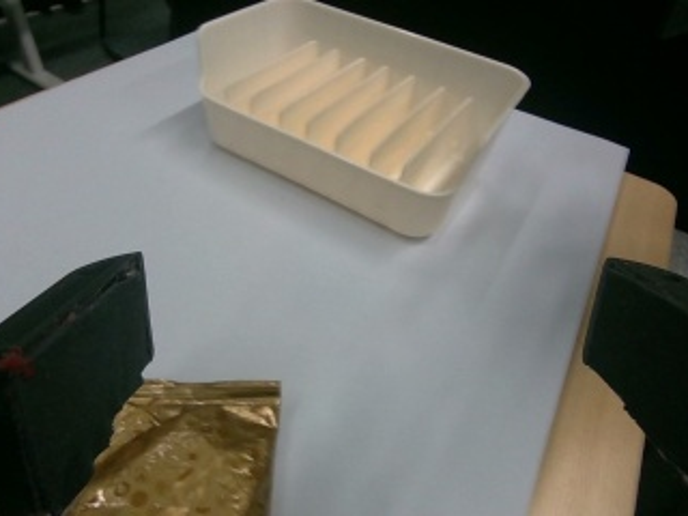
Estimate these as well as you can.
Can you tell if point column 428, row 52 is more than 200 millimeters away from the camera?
yes
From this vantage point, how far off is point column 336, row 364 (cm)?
27.2 centimeters
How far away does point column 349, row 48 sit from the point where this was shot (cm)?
41.8 centimeters
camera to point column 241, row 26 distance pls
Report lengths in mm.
387 millimeters
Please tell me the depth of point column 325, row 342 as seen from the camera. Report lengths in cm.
28.1 centimeters
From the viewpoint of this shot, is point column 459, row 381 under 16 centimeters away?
no
